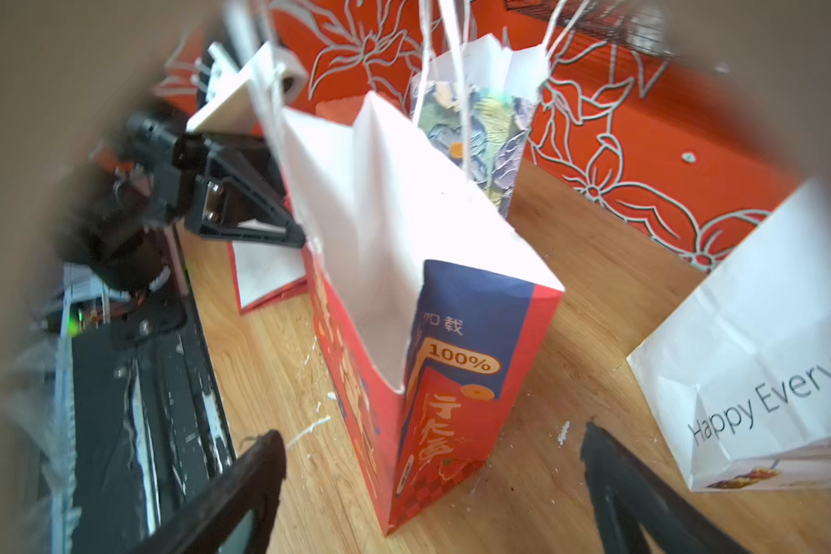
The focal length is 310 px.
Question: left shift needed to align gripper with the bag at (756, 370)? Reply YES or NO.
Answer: NO.

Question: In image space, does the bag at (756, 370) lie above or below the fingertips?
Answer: Above.

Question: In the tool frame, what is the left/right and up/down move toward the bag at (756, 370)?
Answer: Right 27.4 cm and down 10.2 cm.

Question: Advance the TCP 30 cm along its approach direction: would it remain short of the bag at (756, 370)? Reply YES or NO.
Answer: NO.

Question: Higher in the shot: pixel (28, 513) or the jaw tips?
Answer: The jaw tips.

